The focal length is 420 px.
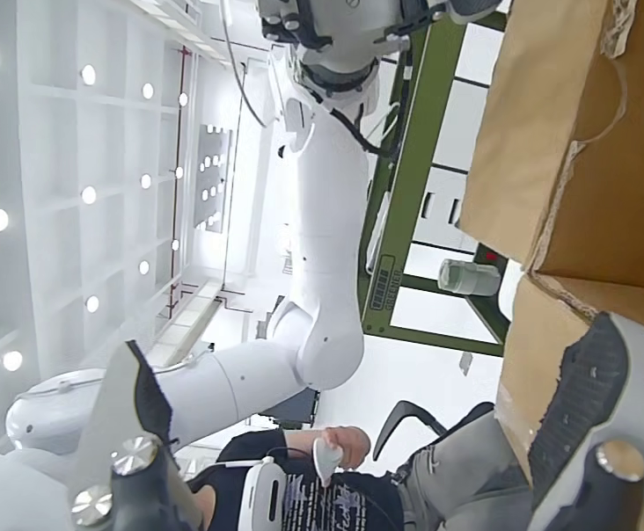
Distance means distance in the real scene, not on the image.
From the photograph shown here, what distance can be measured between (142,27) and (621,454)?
301.12 inches

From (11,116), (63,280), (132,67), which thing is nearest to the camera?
(11,116)

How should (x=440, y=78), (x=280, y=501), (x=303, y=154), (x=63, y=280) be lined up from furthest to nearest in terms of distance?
(x=63, y=280) → (x=280, y=501) → (x=440, y=78) → (x=303, y=154)

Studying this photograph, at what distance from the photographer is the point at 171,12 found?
236.44 inches

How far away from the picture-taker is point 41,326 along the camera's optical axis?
17.124 ft

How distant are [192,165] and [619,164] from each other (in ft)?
25.08

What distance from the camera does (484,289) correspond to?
3.275 feet

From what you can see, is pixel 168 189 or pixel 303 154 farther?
pixel 168 189

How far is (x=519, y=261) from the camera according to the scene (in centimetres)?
29.2

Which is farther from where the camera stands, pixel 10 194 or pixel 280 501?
pixel 10 194

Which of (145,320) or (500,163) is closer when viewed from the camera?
(500,163)

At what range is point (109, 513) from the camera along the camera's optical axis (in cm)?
7.4

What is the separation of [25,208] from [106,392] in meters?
5.78

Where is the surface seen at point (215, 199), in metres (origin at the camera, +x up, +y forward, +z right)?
(1.087, 7.397, -1.815)

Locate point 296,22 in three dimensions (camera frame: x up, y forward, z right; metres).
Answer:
(0.138, 0.254, -0.015)

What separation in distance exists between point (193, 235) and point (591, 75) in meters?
7.61

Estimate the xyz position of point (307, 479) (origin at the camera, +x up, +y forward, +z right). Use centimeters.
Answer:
(-44.5, 83.3, -4.0)

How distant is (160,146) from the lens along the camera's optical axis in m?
7.05

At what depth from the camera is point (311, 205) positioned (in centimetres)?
43.1

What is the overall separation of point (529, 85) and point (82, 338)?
653.9 centimetres

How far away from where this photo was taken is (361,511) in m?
0.78

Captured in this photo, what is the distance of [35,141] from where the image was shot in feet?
16.40

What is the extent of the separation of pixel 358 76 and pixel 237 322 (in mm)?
6881
